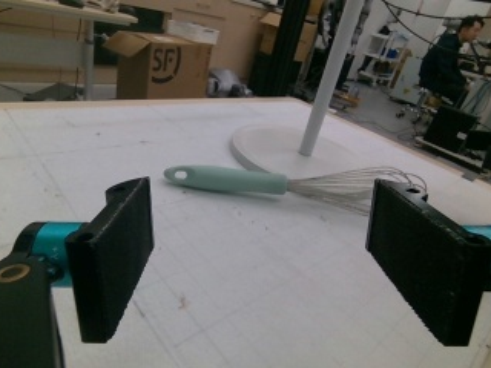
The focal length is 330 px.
**Question:** Would a person facing the camera see the mint-green handle near (210,178) to the left of the whisk near (342,189)?
1. yes
2. no
**Answer:** 2

**Question:** If you cut out the whisk near (342,189) and the mint-green handle near (210,178) and pasted them in a row keeping their left-to-right order, which would be leftmost, the whisk near (342,189) or the mint-green handle near (210,178)?
1. the mint-green handle
2. the whisk
**Answer:** 1

